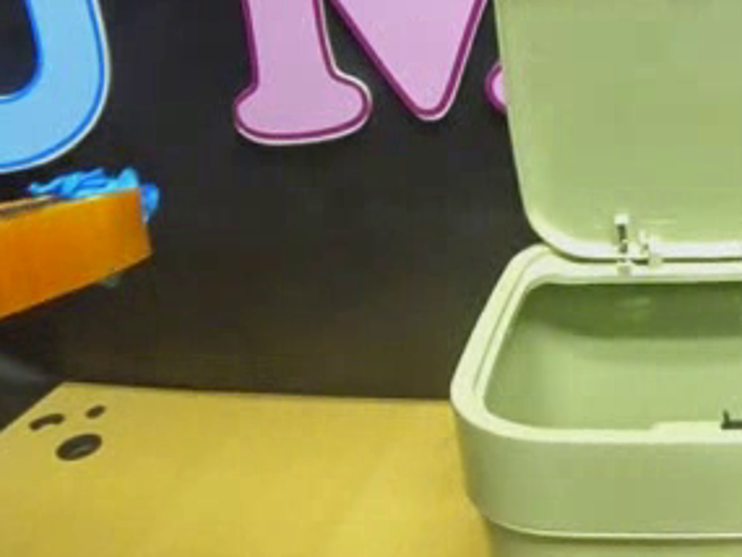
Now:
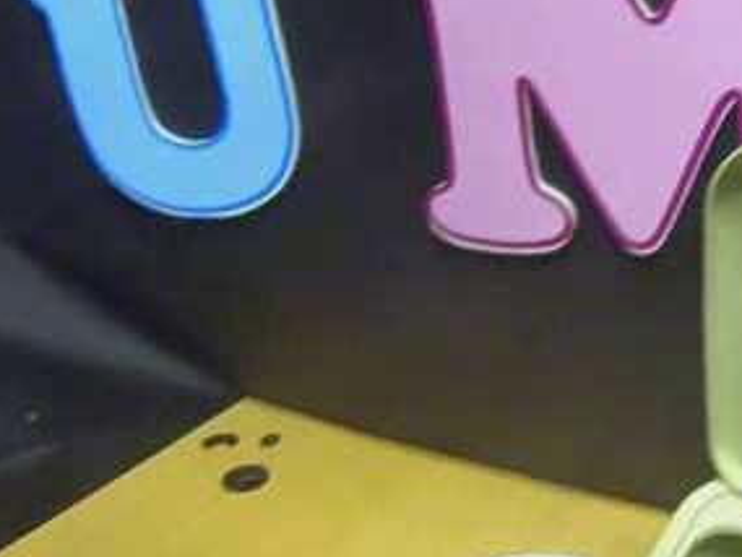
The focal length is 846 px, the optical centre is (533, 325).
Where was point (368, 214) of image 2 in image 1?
[173, 146]
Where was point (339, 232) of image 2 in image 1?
[147, 169]
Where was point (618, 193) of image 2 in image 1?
[406, 68]
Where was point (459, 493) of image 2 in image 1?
[286, 418]
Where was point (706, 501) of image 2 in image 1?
[526, 263]
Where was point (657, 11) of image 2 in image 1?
out of view
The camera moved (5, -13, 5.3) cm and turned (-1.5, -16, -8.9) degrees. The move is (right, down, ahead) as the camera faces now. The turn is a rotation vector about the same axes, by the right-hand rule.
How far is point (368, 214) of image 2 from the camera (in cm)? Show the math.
Match in image 1: (173, 146)
Lens distortion: too large to triangulate
Depth ≈ 66.1 cm
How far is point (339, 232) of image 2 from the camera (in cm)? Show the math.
Match in image 1: (147, 169)
Lens distortion: too large to triangulate
Depth ≈ 69.3 cm
